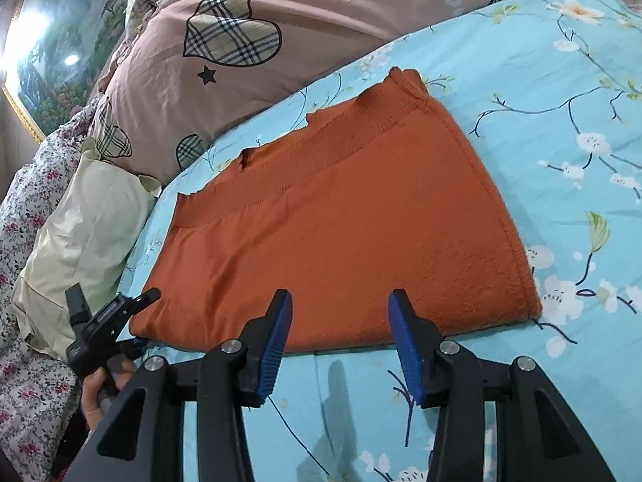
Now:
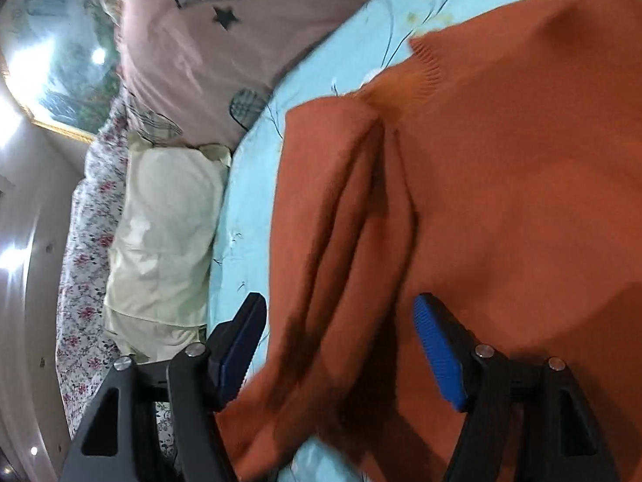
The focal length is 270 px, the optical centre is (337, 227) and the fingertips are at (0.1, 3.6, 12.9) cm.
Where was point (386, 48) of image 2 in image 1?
[295, 120]
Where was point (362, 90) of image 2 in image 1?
[274, 142]
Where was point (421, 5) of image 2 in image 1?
[322, 98]
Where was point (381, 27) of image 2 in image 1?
[296, 109]
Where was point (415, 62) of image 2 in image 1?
[306, 126]
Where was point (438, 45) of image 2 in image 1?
[319, 116]
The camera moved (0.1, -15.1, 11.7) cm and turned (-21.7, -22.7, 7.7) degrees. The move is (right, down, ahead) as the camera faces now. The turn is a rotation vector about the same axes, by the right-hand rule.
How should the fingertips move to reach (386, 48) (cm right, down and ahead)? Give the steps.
Match in image 1: (295, 120)
Lens distortion: too large to triangulate
Estimated depth ≈ 20.9 cm
Right of the camera ≈ 4.6 cm
Down from the camera ≈ -16.7 cm
From the fingertips = (right, down, depth) − fingertips = (4.6, -16.7, 20.9) − (0.1, 3.6, 12.9) = (4.5, -20.3, 8.0) cm
Is that point where the fingertips would close? no
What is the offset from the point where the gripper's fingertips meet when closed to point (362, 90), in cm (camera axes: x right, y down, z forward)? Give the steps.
Match in image 1: (274, 142)
Lens distortion: noticeable, but triangulation still works here
Without the rotation = (274, 142) rotated by (21.7, 22.7, -7.7) degrees = (361, 15)
Disparity in y = 15 − 90 = -75 px
Pixels from centre = 15 − 227 = -212 px
Depth = (focal length × move down − pixels from centre × move ahead) / disparity = (270 × (-15.1) − (-212) × 11.7) / (-75) = (-4077 − (-2480.4)) / (-75) = -1596.6 / (-75) = 21.3 cm
Right of the camera ≈ 2.1 cm
Down from the camera ≈ -11.9 cm
From the fingertips = (right, down, depth) − fingertips = (2.1, -11.9, 21.3) − (0.1, 3.6, 12.9) = (2.0, -15.5, 8.4) cm
Is that point where the fingertips would close? no
